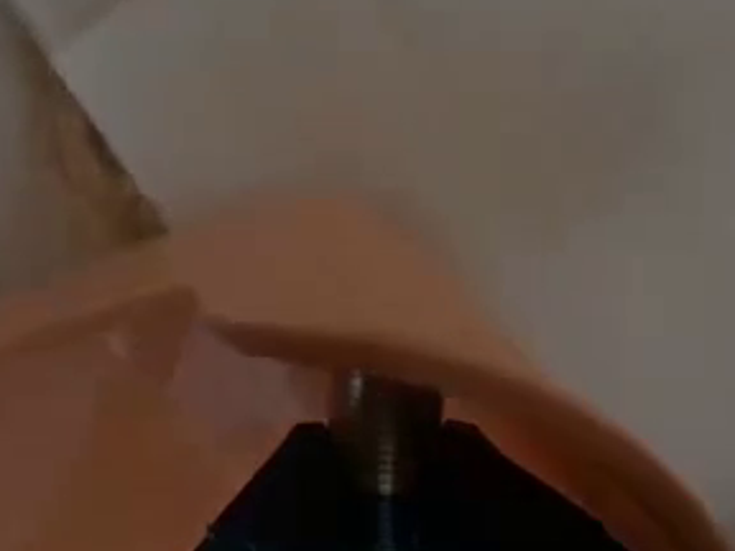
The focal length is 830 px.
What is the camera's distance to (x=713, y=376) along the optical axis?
0.474 ft

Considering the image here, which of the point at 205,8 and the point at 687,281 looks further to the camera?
the point at 687,281

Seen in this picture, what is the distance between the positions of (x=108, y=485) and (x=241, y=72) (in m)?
0.073

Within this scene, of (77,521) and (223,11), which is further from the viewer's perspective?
(77,521)

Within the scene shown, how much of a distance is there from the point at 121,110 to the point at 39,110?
0.040 ft

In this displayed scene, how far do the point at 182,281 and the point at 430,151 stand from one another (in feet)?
0.142

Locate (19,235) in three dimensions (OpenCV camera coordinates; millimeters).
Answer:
(-55, -6, 128)

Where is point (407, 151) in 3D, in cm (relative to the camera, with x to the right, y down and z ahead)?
(0.6, -1.8, 12.7)

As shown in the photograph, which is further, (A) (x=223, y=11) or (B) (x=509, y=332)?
(B) (x=509, y=332)

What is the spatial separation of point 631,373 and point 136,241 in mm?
85

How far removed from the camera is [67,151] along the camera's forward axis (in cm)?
12.4

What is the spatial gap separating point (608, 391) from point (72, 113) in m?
0.098

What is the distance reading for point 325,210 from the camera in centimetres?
13.0

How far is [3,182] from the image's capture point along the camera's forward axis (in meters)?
0.125

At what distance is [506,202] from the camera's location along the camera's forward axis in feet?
0.430

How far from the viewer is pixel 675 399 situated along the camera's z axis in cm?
14.6

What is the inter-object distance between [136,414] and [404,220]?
0.055m

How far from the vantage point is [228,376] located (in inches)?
5.26

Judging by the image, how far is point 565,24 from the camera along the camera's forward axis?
0.400ft

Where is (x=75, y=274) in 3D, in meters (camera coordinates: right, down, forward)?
(-0.047, 0.000, 0.131)

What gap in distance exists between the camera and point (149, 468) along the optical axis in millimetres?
139
